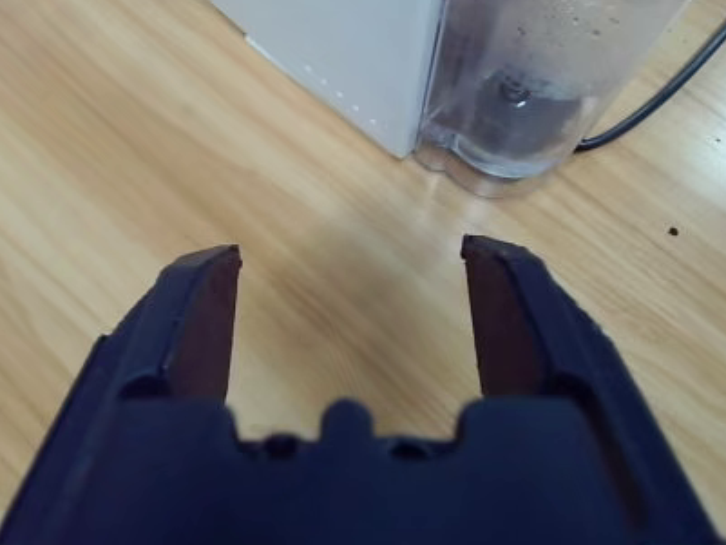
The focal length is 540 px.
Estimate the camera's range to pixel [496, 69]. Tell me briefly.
Maybe 20.5 cm.
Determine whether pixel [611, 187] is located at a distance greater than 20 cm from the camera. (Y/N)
Y
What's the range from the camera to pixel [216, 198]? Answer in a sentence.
The depth is 29.2 cm.
